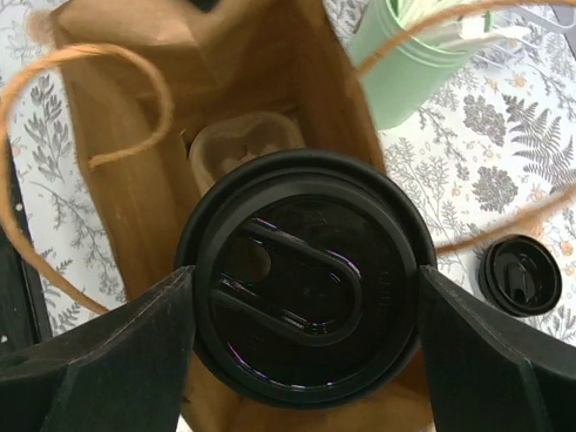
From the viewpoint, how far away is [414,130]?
1.766ft

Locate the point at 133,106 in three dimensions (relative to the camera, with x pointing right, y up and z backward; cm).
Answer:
(-8.1, 5.8, -24.6)

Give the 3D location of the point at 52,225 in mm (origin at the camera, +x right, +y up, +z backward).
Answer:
(-218, -9, -436)

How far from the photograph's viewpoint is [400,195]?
14.7 centimetres

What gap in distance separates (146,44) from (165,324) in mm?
153

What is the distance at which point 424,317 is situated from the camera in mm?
135

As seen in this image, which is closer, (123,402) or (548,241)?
(123,402)

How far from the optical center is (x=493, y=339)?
0.085m

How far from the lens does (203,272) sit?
0.141 m

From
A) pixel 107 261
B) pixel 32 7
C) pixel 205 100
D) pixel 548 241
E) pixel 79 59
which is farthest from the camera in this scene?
pixel 548 241

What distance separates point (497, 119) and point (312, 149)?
1.640 feet

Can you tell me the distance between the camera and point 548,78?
0.602 metres

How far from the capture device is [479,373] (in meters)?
0.091

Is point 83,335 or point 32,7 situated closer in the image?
point 83,335

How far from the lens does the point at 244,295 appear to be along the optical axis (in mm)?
144

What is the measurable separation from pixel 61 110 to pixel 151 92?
0.867ft

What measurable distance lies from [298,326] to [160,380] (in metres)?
0.048

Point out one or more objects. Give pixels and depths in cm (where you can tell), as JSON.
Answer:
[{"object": "pale carrier", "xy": [239, 154]}, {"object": "bench", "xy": [547, 142], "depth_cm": 57.5}]
